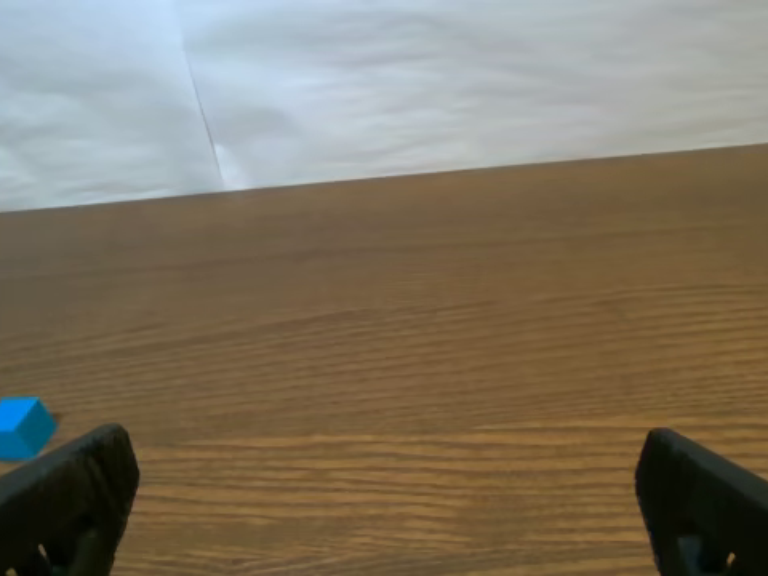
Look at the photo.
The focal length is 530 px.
> left or right of the gripper, the blue cube?
Left
> what's the forward distance to the blue cube from the fingertips along the gripper's axis
A rough figure will do.
161 mm
